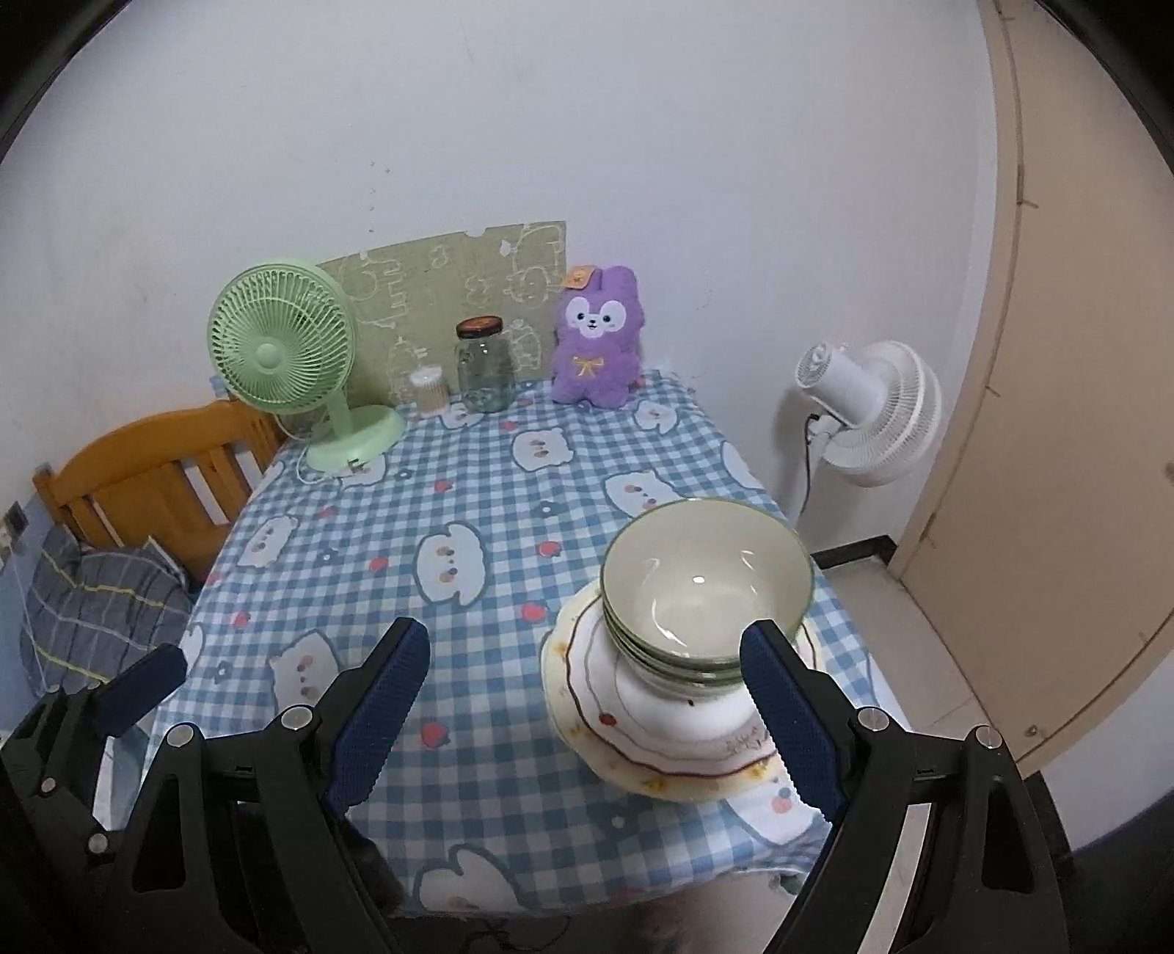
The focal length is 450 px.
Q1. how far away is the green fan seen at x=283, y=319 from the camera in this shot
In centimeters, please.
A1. 40.5 centimetres

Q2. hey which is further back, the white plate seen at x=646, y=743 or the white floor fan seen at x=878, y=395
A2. The white floor fan

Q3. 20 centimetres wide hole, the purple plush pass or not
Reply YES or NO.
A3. YES

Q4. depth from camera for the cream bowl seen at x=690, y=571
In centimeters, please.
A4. 29.4 centimetres

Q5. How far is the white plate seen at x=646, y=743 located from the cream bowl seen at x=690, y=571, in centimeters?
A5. 11.7 centimetres

